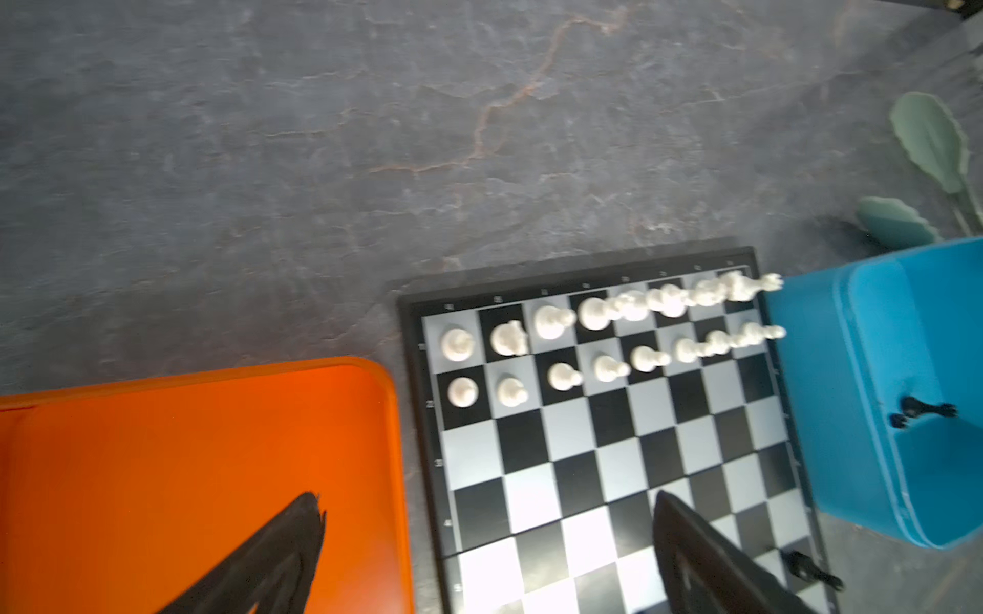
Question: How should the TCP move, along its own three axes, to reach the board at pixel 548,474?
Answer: Right: 3.8 centimeters, down: 9.0 centimeters and forward: 8.5 centimeters

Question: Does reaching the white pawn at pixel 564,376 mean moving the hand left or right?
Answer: Right

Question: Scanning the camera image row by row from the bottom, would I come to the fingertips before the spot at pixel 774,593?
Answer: No

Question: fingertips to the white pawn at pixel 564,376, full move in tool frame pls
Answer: Right: 5.0 centimeters, down: 4.3 centimeters and forward: 11.4 centimeters

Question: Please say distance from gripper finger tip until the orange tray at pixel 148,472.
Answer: 19.5 centimeters

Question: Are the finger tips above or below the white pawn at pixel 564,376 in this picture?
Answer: Below

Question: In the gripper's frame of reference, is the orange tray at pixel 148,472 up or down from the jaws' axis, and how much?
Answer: Down: 6.0 centimeters

